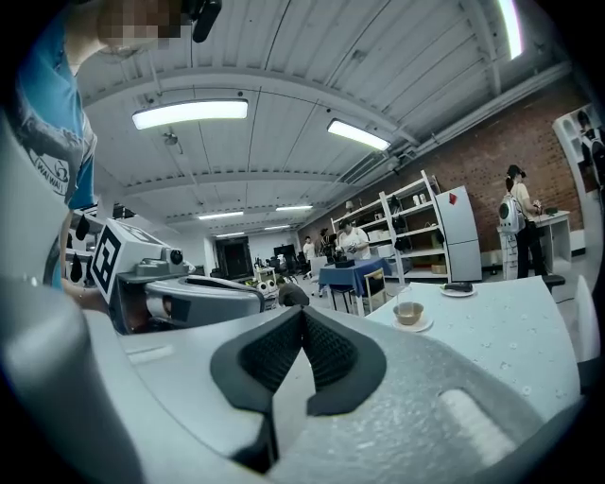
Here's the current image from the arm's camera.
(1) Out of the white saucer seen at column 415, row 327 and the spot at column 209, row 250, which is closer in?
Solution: the white saucer seen at column 415, row 327
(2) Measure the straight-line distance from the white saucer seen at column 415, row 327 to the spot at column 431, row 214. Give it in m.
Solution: about 3.042 meters
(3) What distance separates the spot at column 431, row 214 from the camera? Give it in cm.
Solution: about 229.4 centimeters
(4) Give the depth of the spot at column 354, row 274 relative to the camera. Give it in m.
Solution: about 1.563 meters
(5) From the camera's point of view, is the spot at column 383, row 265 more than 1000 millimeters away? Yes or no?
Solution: yes
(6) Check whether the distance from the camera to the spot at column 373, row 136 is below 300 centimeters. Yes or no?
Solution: yes
